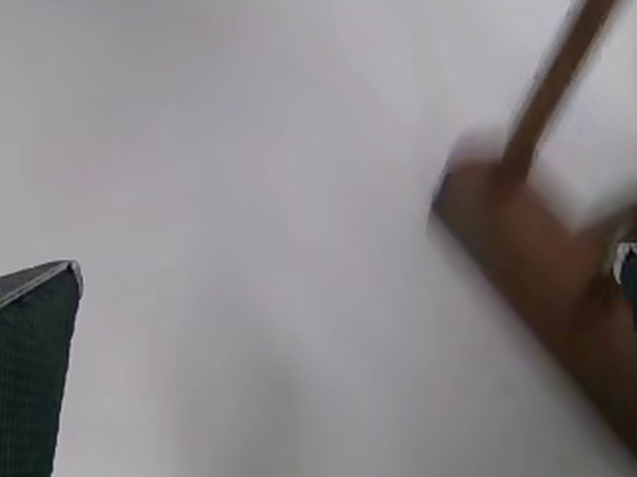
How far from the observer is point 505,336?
0.630 feet

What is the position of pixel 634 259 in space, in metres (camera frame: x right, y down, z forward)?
(0.040, 0.003, 0.102)

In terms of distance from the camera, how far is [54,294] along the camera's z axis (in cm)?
9.2

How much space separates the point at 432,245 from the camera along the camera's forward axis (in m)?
0.204

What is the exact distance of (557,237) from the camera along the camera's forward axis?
18.7 centimetres

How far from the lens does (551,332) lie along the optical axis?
0.188m

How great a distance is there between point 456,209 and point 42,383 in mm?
133

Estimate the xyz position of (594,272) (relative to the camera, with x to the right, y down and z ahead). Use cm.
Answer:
(6.3, 0.8, 18.1)

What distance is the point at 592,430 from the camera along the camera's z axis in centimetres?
18.0

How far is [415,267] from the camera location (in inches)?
7.86

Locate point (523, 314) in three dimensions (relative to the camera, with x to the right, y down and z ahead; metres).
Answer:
(0.050, 0.019, 0.193)

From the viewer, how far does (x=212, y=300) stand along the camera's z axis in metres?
0.182

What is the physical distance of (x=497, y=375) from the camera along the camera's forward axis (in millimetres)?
185
